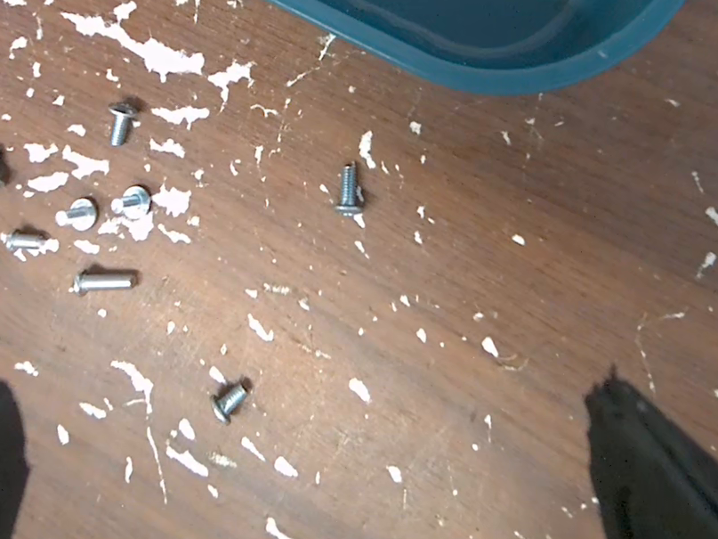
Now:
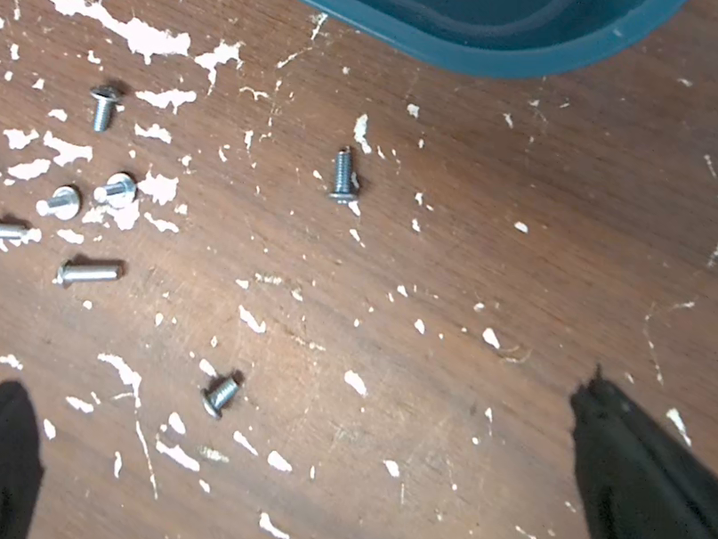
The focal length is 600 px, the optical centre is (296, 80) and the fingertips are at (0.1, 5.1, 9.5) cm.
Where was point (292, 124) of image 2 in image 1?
[300, 140]
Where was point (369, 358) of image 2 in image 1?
[373, 366]
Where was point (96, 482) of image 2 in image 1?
[107, 487]
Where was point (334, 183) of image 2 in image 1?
[340, 197]
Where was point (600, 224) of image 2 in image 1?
[593, 237]
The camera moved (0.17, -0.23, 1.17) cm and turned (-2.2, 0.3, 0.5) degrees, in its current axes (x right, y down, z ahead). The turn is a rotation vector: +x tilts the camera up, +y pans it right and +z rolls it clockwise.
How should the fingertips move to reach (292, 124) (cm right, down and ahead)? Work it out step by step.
In image 1: (300, 140)
Lens distortion: small
Corrected for the turn = (300, 140) rotated by (2.2, -0.3, -0.5) degrees = (297, 117)
Parallax in y = 117 - 124 = -7 px, too small to triangulate
Estimated depth ~ 21.6 cm
Right of the camera = (x - centre x) * depth / focal length = (292 - 296) * 21.6 / 600 = -0.1 cm
Down from the camera = (y - centre y) * depth / focal length = (124 - 80) * 21.6 / 600 = 1.6 cm
Offset = (right, down, depth) - fingertips = (-0.1, 1.6, 21.6) - (0.1, 5.1, 9.5) = (-0.2, -3.5, 12.1) cm
Is that point where the fingertips would close? no
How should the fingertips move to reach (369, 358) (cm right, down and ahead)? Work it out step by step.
In image 1: (373, 366)
Lens distortion: small
Corrected for the turn = (373, 366) rotated by (2.2, -0.3, -0.5) degrees = (371, 337)
Parallax in y = 337 - 358 = -21 px
Pixels from centre = 337 - 80 = 257 px
Depth = (focal length * move down - pixels from centre * move ahead) / parallax = (600 * (-0.23) - 257 * 1.17) / (-21) = (-138 - 300.69) / (-21) = -438.69 / (-21) = 20.9 cm
Right of the camera ~ 2.5 cm
Down from the camera ~ 9.0 cm
Offset = (right, down, depth) - fingertips = (2.5, 9.0, 20.9) - (0.1, 5.1, 9.5) = (2.4, 3.9, 11.4) cm
Is that point where the fingertips would close? no
